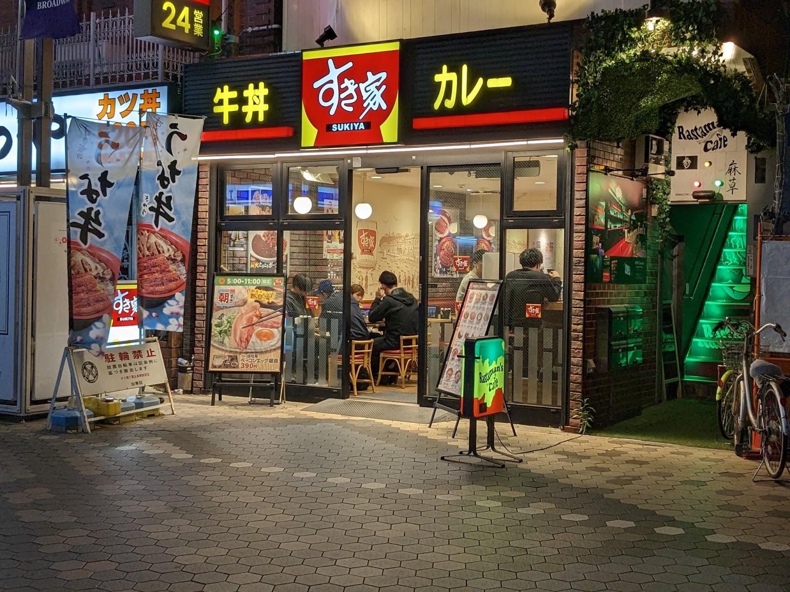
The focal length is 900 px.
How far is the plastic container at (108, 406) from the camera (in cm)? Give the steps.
Endpoints: (96, 406), (121, 406)
True size: about 27.8 cm
Apparent size = 121 - 96 = 25 px
Depth = focal length * true size / apparent size = 900 * 27.8 / 25 = 1000.8 cm
